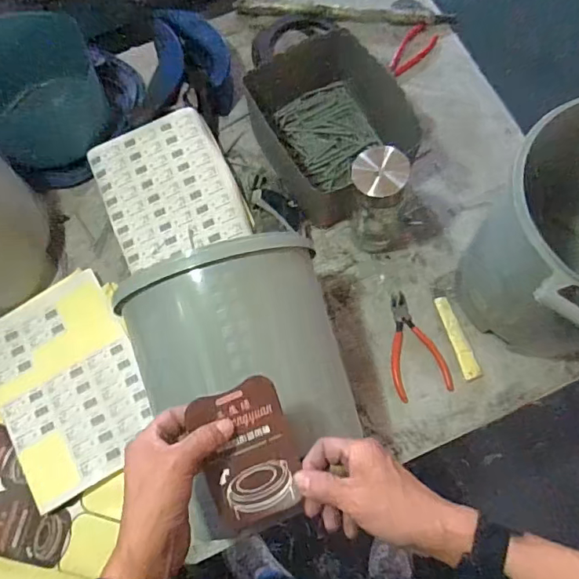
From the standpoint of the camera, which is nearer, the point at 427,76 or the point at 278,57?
the point at 278,57

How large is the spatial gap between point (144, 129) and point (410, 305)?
485mm

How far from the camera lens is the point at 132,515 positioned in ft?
1.090

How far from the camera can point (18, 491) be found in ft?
2.076

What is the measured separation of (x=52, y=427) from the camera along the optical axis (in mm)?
650

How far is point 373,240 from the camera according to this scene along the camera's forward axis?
0.743 m

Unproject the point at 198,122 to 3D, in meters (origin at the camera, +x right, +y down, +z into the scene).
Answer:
(-0.140, -0.257, 0.777)

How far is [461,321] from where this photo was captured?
0.716 meters

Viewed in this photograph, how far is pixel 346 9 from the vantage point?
87.3 centimetres

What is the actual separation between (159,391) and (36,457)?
0.254 m

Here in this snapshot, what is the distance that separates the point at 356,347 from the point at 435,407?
13.1 cm

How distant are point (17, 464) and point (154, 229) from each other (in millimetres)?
357

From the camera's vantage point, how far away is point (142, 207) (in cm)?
75.1

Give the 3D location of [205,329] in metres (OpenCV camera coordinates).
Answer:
(-0.080, 0.038, 0.481)

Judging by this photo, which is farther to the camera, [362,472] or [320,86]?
[320,86]

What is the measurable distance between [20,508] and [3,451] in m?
0.075

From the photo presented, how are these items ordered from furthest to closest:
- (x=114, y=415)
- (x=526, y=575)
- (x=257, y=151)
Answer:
(x=257, y=151) > (x=114, y=415) > (x=526, y=575)

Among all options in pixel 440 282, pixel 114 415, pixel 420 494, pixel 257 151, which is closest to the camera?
pixel 420 494

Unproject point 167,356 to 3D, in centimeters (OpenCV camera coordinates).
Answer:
(-12.2, 6.7, 50.3)

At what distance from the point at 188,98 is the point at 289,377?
20.74 inches

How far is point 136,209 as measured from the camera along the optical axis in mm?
751

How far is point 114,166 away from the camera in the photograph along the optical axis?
2.516ft

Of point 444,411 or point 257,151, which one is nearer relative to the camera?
point 444,411
